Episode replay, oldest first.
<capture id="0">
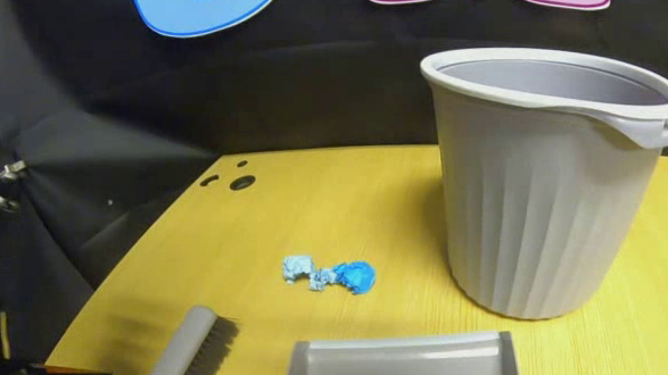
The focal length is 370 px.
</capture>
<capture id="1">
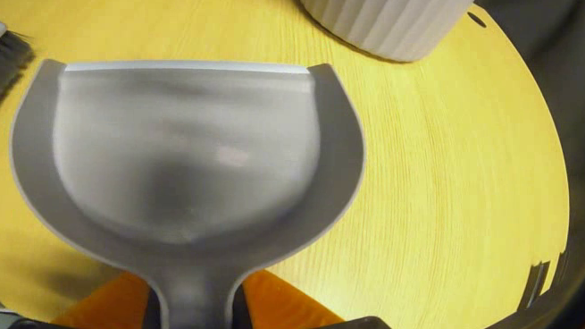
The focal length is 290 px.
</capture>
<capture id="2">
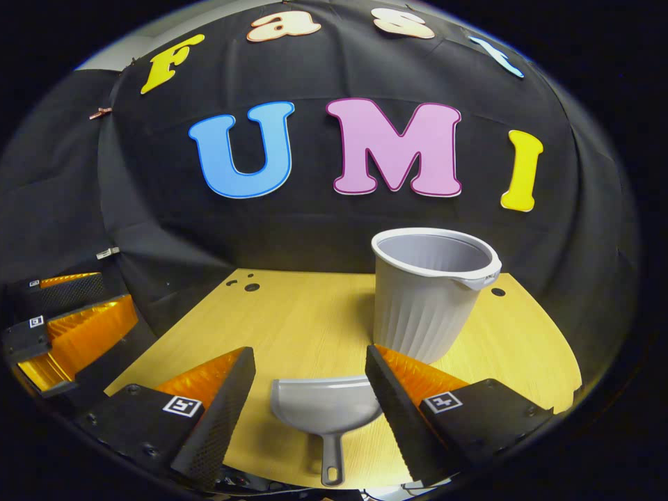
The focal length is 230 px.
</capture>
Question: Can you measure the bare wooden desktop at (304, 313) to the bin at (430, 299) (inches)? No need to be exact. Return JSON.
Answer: {"estimate_in": 15}

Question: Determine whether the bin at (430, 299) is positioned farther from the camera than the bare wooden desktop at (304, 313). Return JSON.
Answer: {"estimate": false}

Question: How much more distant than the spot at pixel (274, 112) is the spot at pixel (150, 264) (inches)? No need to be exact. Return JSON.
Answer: {"estimate_in": 6}

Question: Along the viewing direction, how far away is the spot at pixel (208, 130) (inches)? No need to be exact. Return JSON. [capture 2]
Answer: {"estimate_in": 19}

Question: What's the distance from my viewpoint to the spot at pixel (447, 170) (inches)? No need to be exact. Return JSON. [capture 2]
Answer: {"estimate_in": 20}

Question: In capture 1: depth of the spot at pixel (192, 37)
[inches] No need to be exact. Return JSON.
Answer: {"estimate_in": 9}

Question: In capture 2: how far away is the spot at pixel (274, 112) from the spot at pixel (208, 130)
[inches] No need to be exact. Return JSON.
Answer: {"estimate_in": 8}

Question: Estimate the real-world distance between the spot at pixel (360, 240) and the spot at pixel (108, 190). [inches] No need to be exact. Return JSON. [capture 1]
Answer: {"estimate_in": 7}

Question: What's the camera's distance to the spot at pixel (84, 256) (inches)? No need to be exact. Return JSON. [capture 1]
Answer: {"estimate_in": 6}

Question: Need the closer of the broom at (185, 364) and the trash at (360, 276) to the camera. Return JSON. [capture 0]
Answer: {"estimate": "broom"}

